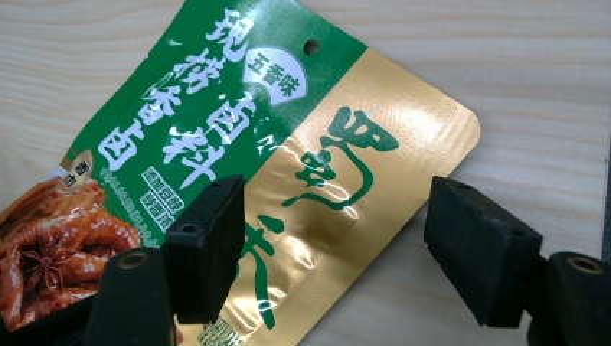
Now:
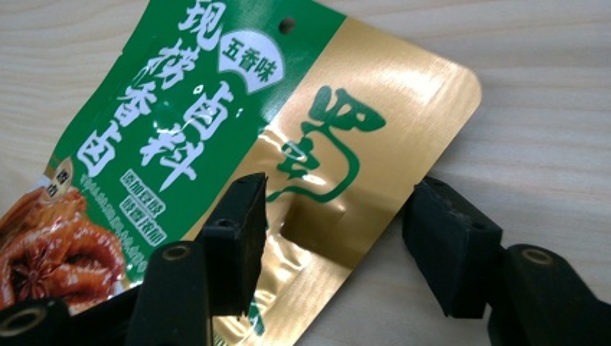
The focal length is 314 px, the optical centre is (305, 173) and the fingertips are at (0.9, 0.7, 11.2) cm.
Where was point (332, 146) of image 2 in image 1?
[348, 160]
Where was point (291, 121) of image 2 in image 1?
[311, 135]
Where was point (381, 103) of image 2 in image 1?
[395, 127]
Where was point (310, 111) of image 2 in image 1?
[330, 128]
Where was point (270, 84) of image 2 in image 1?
[292, 99]
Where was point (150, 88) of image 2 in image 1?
[175, 92]
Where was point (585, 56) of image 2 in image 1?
[571, 93]
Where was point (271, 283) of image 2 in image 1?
[284, 281]
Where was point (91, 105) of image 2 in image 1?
[114, 103]
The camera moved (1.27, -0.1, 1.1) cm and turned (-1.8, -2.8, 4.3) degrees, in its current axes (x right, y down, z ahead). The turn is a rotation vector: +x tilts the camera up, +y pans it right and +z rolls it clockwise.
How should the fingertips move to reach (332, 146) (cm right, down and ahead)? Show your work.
Match in image 1: (348, 160)
Lens distortion: small
Without the rotation = (348, 160) rotated by (1.8, 2.8, -4.3) degrees = (362, 146)
Shift in x = 362 − 332 = 30 px
Pixels from centre = 362 − 305 = 57 px
Depth = (focal length × move right − pixels from centre × move ahead) ÷ shift = (314 × 1.27 − 57 × 1.1) ÷ 30 = (398.78 − 62.7) ÷ 30 = 336.08 ÷ 30 = 11.2 cm
Right of the camera = (x − centre x) × depth ÷ focal length = (332 − 305) × 11.2 ÷ 314 = 1.0 cm
Down from the camera = (y − centre y) × depth ÷ focal length = (146 − 173) × 11.2 ÷ 314 = -1.0 cm
Offset = (right, down, depth) − fingertips = (1.0, -1.0, 11.2) − (0.9, 0.7, 11.2) = (0.1, -1.7, 0.0) cm
Between the fingers? maybe
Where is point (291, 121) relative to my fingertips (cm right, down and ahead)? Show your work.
Match in image 1: (311, 135)
Lens distortion: small
Without the rotation = (311, 135) rotated by (1.8, 2.8, -4.3) degrees = (323, 124)
Shift in x = 323 − 291 = 32 px
Pixels from centre = 323 − 305 = 18 px
Depth = (focal length × move right − pixels from centre × move ahead) ÷ shift = (314 × 1.27 − 18 × 1.1) ÷ 32 = (398.78 − 19.8) ÷ 32 = 378.98 ÷ 32 = 11.8 cm
Right of the camera = (x − centre x) × depth ÷ focal length = (291 − 305) × 11.8 ÷ 314 = -0.5 cm
Down from the camera = (y − centre y) × depth ÷ focal length = (121 − 173) × 11.8 ÷ 314 = -2.0 cm
Offset = (right, down, depth) − fingertips = (-0.5, -2.0, 11.8) − (0.9, 0.7, 11.2) = (-1.4, -2.7, 0.6) cm
Between the fingers? no
